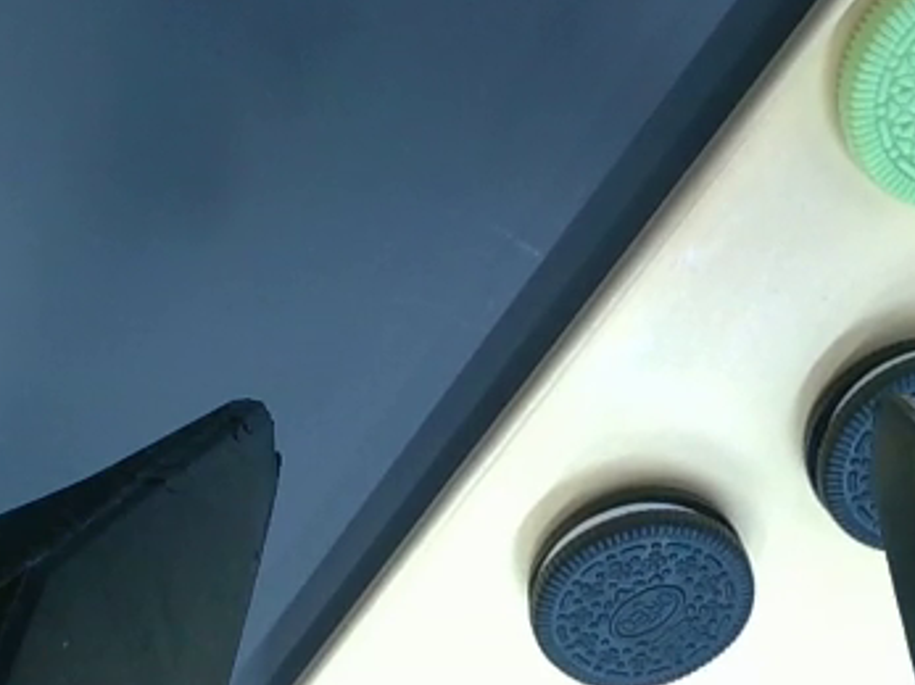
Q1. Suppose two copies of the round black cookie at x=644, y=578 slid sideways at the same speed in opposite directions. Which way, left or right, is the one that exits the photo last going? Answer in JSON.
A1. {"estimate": "left"}

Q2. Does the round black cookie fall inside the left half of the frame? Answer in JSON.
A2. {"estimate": "no"}

